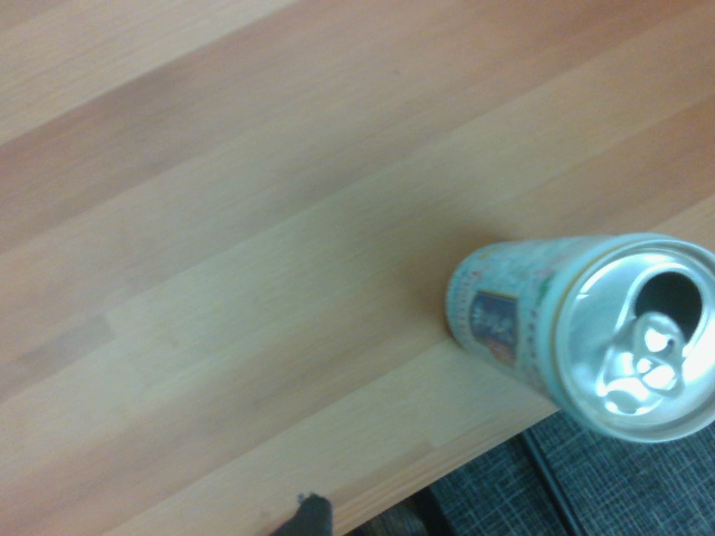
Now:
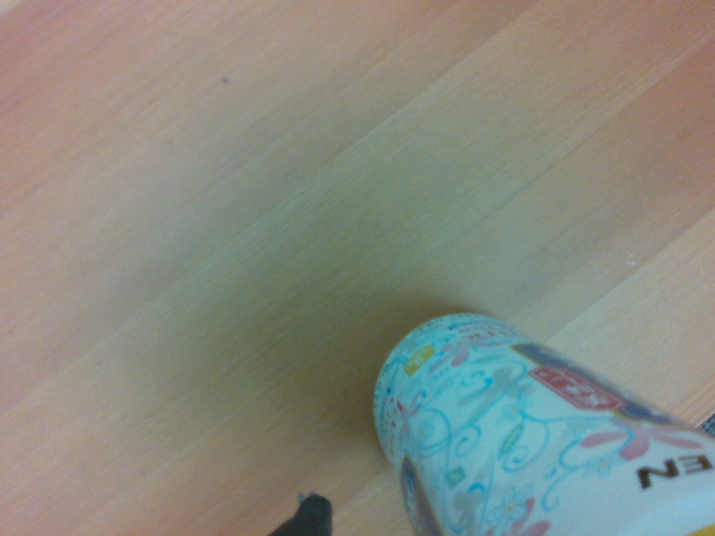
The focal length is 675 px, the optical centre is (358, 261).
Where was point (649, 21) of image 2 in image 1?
[672, 77]
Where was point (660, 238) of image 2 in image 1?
[658, 222]
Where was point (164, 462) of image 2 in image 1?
[307, 306]
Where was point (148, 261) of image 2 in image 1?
[320, 174]
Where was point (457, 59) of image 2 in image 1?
[540, 79]
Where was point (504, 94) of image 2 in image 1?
[567, 107]
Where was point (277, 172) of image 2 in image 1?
[411, 132]
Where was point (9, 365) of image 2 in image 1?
[224, 223]
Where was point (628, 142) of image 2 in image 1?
[646, 154]
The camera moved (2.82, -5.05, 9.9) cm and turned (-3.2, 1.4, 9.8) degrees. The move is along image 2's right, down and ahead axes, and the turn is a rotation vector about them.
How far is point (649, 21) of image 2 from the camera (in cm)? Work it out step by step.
In image 1: (672, 77)
Lens distortion: small
Corrected for the turn = (672, 77) rotated by (3.2, -1.4, -9.8) degrees = (619, -12)
Parallax in y = -12 - 21 = -33 px
Pixels from centre = -12 - 261 = -273 px
Depth = (focal length · move down - pixels from centre · move ahead) / parallax = (675 · (-5.05) - (-273) · 9.9) / (-33) = (-3408.75 - (-2702.7)) / (-33) = -706.05 / (-33) = 21.4 cm
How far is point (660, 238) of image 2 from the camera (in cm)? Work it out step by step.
In image 1: (658, 222)
Lens distortion: small
Corrected for the turn = (658, 222) rotated by (3.2, -1.4, -9.8) degrees = (626, 136)
Parallax in y = 136 - 238 = -102 px
Pixels from centre = 136 - 261 = -125 px
Depth = (focal length · move down - pixels from centre · move ahead) / parallax = (675 · (-5.05) - (-125) · 9.9) / (-102) = (-3408.75 - (-1237.5)) / (-102) = -2171.25 / (-102) = 21.3 cm
